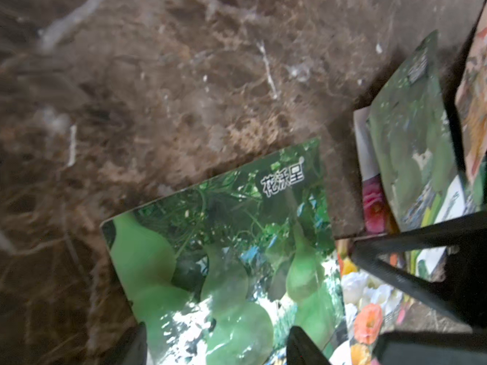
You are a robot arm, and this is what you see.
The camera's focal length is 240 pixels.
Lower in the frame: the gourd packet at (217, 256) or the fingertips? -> the fingertips
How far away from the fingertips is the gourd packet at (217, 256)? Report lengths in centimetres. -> approx. 3.1 centimetres
